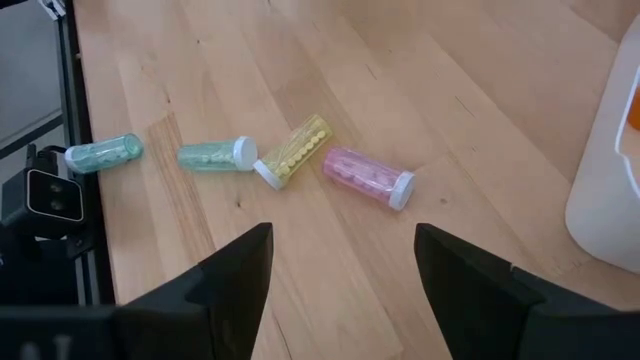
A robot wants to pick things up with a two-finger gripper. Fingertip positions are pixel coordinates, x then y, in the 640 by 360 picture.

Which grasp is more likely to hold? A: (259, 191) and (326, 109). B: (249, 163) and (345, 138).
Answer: A

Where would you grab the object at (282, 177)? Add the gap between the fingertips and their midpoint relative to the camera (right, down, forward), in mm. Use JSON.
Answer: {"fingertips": [[265, 192], [324, 112]], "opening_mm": 81, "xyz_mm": [-19, -23, 259]}

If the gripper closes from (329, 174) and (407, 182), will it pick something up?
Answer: No

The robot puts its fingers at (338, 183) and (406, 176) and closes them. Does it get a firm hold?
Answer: No

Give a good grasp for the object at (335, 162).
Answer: [[351, 205], [382, 151]]

